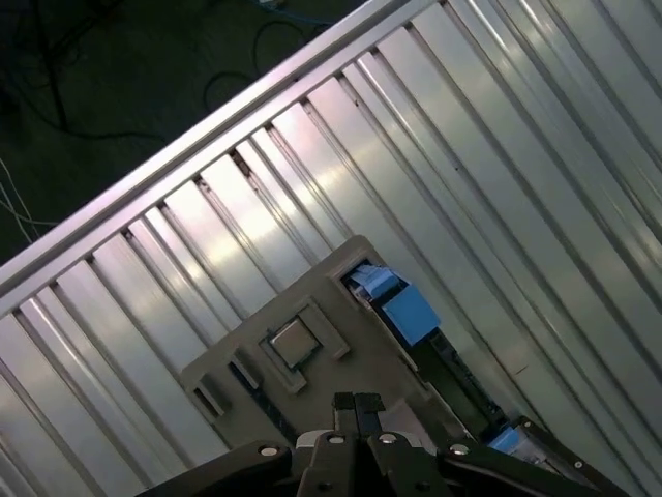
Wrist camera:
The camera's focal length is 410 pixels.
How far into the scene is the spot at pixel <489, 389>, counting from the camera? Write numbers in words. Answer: fifteen inches
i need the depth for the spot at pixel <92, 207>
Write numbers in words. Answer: fourteen inches
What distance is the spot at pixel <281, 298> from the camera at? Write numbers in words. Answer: fourteen inches
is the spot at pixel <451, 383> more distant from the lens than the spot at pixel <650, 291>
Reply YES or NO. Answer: NO
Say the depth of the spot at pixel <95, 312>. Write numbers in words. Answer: fourteen inches
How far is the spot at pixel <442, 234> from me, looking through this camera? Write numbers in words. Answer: fifteen inches
